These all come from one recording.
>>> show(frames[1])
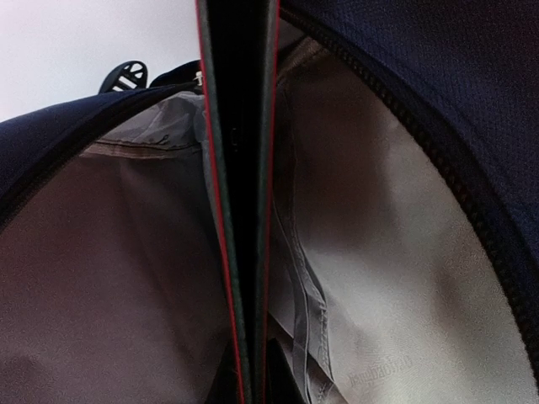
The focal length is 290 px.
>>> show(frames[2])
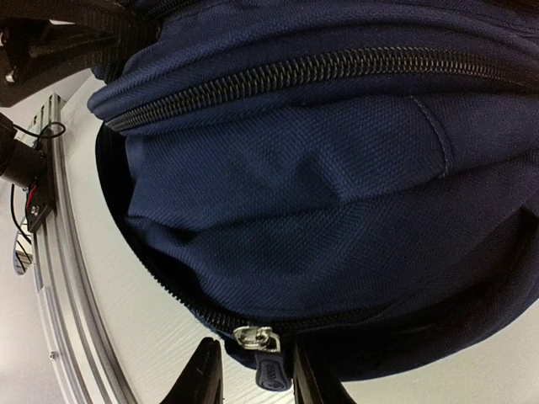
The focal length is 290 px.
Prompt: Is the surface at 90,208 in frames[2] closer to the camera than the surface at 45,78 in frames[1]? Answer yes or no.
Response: yes

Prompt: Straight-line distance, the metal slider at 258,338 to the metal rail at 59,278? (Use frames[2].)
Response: 29.8 centimeters

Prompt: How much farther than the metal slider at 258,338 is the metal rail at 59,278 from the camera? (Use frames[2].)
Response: 18.6 centimeters

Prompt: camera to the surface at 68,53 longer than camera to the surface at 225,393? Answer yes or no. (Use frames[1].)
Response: yes

